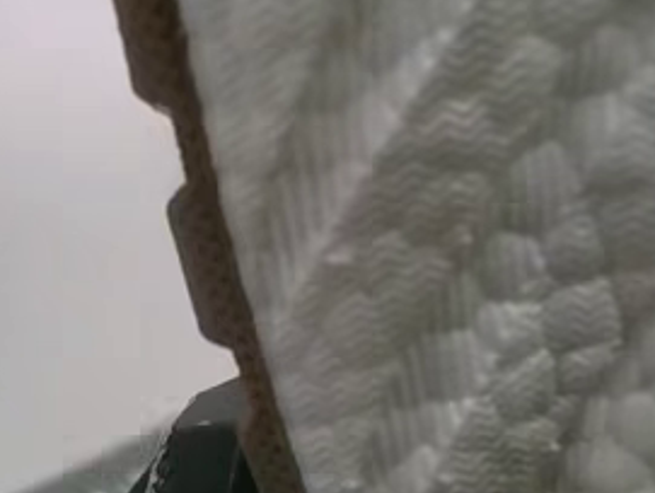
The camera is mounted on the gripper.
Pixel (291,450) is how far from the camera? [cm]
It's about 6.0 cm away.

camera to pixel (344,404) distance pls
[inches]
Its depth is about 2.3 in.

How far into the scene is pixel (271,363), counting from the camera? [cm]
Depth: 6.0 cm.

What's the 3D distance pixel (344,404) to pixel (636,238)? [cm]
That's roughly 2.0 cm.

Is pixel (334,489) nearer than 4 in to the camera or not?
Yes

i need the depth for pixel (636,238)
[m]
The depth is 0.055 m.

